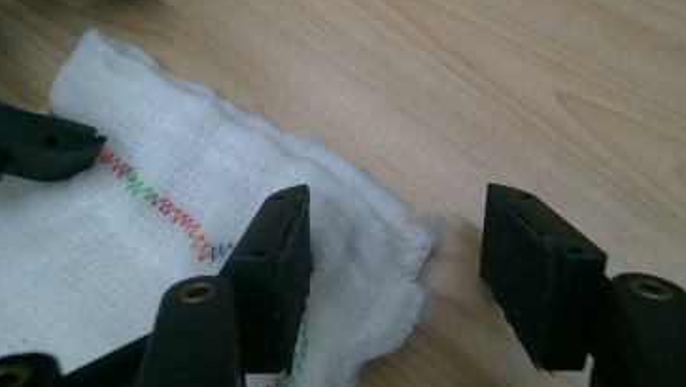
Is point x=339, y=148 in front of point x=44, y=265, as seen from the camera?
No

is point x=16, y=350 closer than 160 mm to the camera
Yes

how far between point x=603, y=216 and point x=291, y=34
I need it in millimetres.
Straight line: 113 mm.

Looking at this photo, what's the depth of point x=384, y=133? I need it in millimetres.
Looks like 125 mm.

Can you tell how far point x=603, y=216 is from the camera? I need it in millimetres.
It's 109 mm away.

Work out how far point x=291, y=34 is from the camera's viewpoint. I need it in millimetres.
Close to 141 mm.

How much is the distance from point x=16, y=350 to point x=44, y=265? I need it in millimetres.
roughly 18 mm

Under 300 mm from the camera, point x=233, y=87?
Yes

